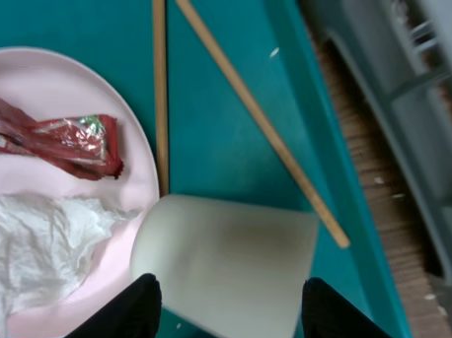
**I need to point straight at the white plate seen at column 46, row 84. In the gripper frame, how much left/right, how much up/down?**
left 12.5 centimeters, up 3.5 centimeters

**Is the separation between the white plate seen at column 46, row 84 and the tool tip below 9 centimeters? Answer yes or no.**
no

